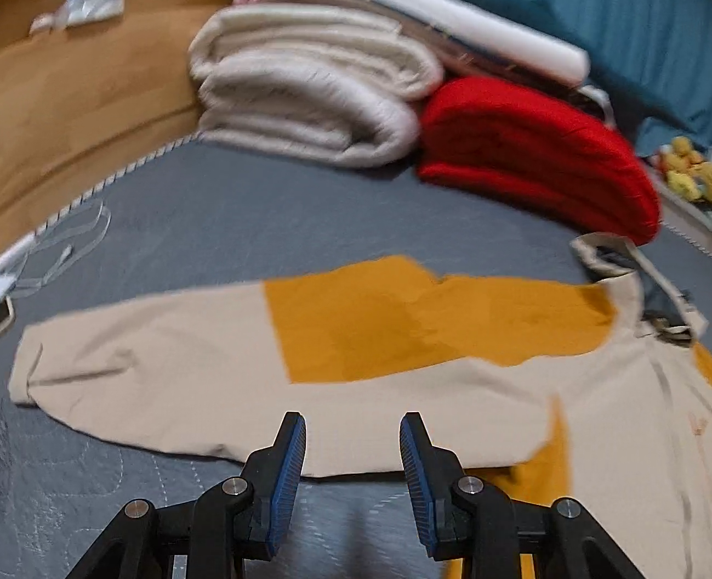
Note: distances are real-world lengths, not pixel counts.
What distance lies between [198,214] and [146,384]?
0.317 meters

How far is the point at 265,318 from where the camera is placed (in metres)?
0.316

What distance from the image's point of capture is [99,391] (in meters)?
0.230

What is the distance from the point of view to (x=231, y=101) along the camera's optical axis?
2.221 ft

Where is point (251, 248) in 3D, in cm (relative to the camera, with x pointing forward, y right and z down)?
(42.5, -13.6, -5.5)

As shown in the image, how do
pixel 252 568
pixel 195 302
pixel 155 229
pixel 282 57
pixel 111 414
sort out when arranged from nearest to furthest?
pixel 252 568, pixel 111 414, pixel 195 302, pixel 155 229, pixel 282 57

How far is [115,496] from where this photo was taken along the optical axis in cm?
17.2

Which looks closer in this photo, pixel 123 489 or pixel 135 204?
pixel 123 489

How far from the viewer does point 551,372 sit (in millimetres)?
294

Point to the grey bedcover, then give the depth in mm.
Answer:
(180, 222), 462 mm

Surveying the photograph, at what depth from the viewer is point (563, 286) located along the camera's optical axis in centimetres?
43.6

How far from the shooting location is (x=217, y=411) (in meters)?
0.233

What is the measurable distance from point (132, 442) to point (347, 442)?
6.85 inches

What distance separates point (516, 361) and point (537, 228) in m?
0.425

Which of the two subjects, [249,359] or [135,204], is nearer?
[249,359]

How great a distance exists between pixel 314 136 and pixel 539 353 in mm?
582

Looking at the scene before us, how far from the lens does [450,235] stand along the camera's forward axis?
521 mm

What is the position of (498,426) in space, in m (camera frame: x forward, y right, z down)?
(0.230, 0.112, 0.104)
